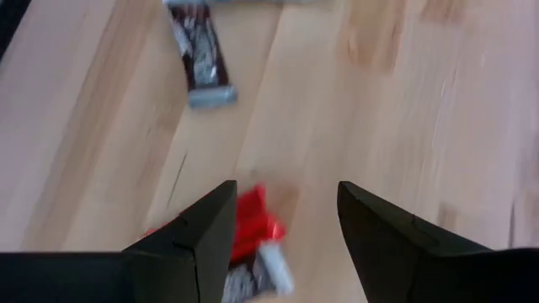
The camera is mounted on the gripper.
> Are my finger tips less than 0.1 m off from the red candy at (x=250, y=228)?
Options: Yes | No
Yes
